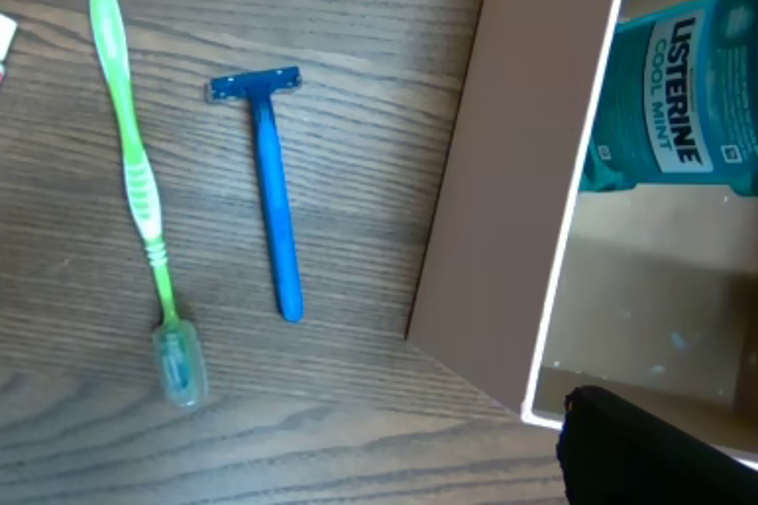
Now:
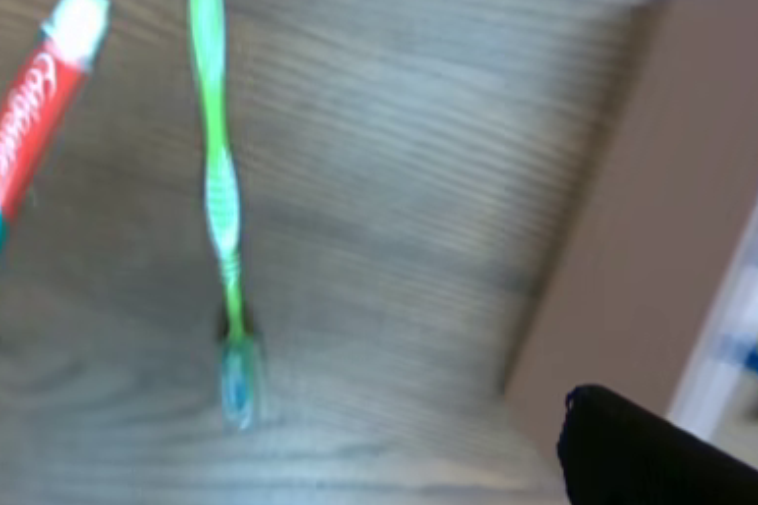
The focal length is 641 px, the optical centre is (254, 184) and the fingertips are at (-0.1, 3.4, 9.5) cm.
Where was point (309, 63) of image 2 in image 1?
[202, 64]
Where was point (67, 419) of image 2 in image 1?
[9, 435]
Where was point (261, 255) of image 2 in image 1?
[182, 243]
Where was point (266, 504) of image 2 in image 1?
[221, 486]
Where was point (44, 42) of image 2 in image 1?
out of view
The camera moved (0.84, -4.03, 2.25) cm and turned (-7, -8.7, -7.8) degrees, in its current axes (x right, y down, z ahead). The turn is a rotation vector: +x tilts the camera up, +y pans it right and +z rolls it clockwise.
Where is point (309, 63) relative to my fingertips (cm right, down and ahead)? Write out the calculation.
Match in image 1: (202, 64)
Lens distortion: small
Without the rotation = (202, 64) rotated by (7, 8.7, 7.8) degrees = (322, -19)
Shift in y = -19 - 63 = -82 px
Pixels from centre = -19 - 184 = -203 px
Depth = (focal length * move down - pixels from centre * move ahead) / shift = (641 * (-4.03) - (-203) * 2.25) / (-82) = (-2583.23 - (-456.75)) / (-82) = -2126.48 / (-82) = 25.9 cm
Right of the camera = (x - centre x) * depth / focal length = (309 - 254) * 25.9 / 641 = 2.2 cm
Down from the camera = (y - centre y) * depth / focal length = (63 - 184) * 25.9 / 641 = -4.9 cm
From the fingertips = (right, down, depth) - fingertips = (2.2, -4.9, 25.9) - (-0.1, 3.4, 9.5) = (2.3, -8.3, 16.4) cm
Between the fingers? no
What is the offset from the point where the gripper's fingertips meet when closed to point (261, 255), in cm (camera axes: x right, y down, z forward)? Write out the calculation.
Match in image 1: (182, 243)
Lens distortion: small
Without the rotation = (182, 243) rotated by (7, 8.7, 7.8) degrees = (278, 161)
Shift in y = 161 - 255 = -94 px
Pixels from centre = 161 - 184 = -23 px
Depth = (focal length * move down - pixels from centre * move ahead) / shift = (641 * (-4.03) - (-23) * 2.25) / (-94) = (-2583.23 - (-51.75)) / (-94) = -2531.48 / (-94) = 26.9 cm
Right of the camera = (x - centre x) * depth / focal length = (261 - 254) * 26.9 / 641 = 0.3 cm
Down from the camera = (y - centre y) * depth / focal length = (255 - 184) * 26.9 / 641 = 3.0 cm
From the fingertips = (right, down, depth) - fingertips = (0.3, 3.0, 26.9) - (-0.1, 3.4, 9.5) = (0.4, -0.4, 17.4) cm
Between the fingers? no
